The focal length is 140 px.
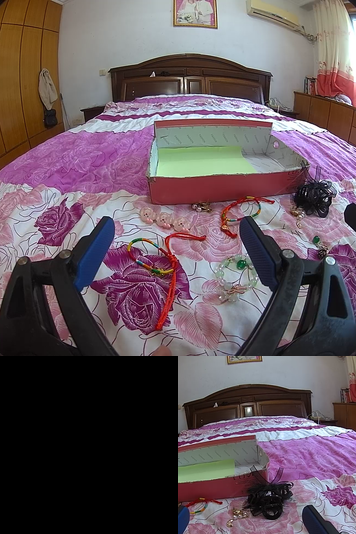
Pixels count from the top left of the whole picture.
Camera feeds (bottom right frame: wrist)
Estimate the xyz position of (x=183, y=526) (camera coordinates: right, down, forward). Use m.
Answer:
(-0.061, 0.059, 0.074)

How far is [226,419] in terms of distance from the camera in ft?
6.367

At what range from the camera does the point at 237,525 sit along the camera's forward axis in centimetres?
16.9

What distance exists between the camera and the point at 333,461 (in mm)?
384

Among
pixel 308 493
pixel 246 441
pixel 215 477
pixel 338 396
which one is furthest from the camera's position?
pixel 338 396

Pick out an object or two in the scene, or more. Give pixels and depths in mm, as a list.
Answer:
- black hair clip (270, 500): 201 mm

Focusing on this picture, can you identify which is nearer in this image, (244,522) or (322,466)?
(244,522)

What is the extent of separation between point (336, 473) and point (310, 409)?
6.668ft

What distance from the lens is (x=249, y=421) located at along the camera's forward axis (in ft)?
5.061

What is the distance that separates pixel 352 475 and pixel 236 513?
0.984 ft

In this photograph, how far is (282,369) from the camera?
200.3cm

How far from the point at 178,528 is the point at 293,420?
1.597m

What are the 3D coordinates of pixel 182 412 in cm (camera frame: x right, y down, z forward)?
(-137.0, -61.3, 194.2)

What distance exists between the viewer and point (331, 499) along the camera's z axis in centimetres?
21.9

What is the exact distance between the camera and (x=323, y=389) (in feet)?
7.038

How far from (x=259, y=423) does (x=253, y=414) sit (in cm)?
67.5

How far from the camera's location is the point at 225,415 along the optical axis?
194.6 cm

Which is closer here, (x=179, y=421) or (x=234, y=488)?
(x=234, y=488)
